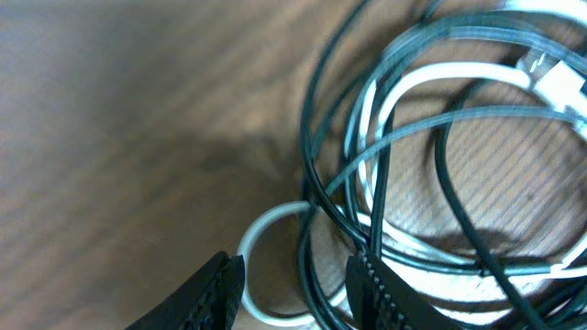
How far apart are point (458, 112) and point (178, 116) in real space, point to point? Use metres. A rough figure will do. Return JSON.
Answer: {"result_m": 0.13}
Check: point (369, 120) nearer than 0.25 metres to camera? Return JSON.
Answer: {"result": true}
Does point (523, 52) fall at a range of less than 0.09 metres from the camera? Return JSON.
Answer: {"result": false}
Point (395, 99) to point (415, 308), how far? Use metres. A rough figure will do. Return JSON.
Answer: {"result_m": 0.10}
